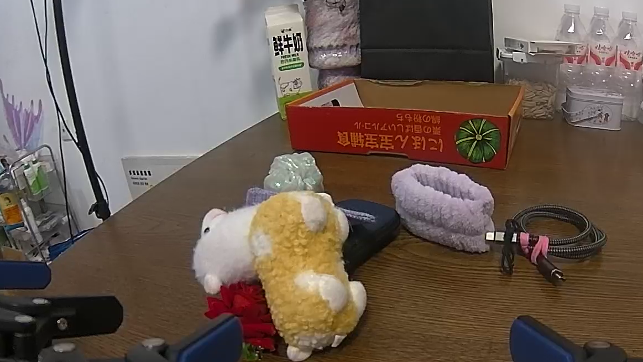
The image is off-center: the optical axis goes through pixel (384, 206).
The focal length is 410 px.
Operator: Determine the 3D coordinates of the red fabric rose in the camera frame, defined as x right, y down, z forward, and express them in m.
Robot: (-0.089, 0.052, 0.256)
Operator: how far is the purple headband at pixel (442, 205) from the camera along each axis (x right, y down, z forward)? give three numbers in m.
Robot: (0.051, -0.012, 0.328)
